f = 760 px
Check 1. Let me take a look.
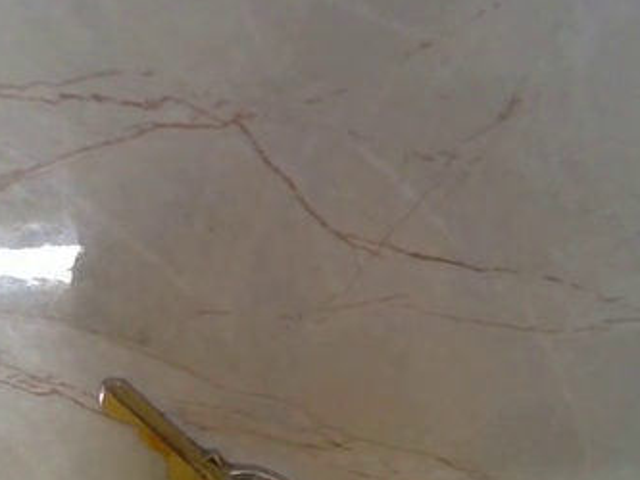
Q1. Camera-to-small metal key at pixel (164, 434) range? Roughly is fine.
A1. 83 millimeters

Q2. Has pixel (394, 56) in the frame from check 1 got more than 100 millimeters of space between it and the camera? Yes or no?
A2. No

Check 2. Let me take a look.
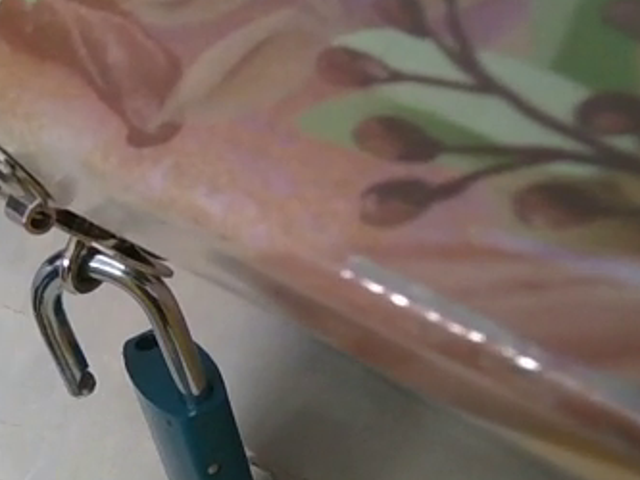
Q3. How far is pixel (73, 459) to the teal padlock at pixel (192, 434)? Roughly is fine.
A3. 60 millimeters

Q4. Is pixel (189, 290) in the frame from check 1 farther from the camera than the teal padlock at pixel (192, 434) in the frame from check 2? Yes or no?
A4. No

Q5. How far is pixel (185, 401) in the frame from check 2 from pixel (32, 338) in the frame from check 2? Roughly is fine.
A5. 80 millimeters

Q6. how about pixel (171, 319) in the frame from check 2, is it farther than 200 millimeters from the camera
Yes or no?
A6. No

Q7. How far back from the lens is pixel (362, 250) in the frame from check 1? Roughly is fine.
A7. 75 millimeters

